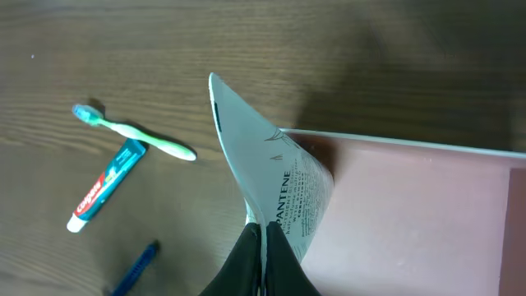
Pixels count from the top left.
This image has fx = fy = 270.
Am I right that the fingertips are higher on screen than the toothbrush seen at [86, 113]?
No.
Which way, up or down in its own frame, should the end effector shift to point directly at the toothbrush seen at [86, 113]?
Shift down.
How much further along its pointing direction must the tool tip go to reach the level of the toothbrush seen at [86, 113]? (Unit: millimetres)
Around 254mm forward.
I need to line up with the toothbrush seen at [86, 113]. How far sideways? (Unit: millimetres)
226mm to the left or so.
